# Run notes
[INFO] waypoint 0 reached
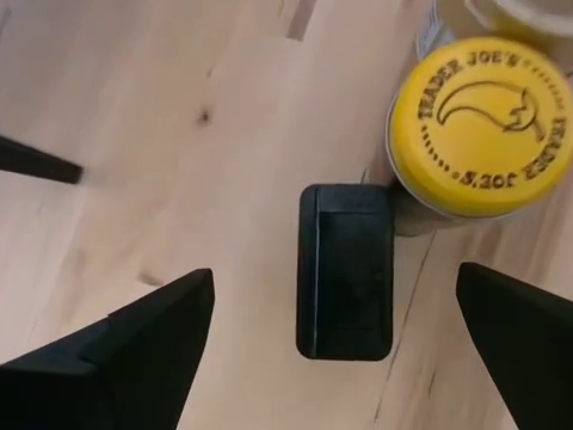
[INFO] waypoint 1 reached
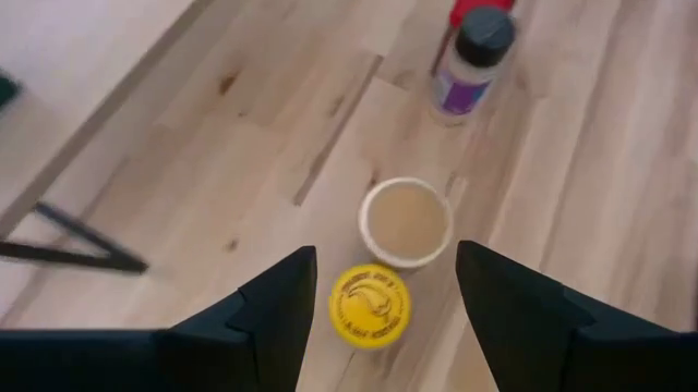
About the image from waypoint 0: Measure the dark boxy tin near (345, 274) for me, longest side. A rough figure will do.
2 inches
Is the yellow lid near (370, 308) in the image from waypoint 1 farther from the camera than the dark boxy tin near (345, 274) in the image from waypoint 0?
yep
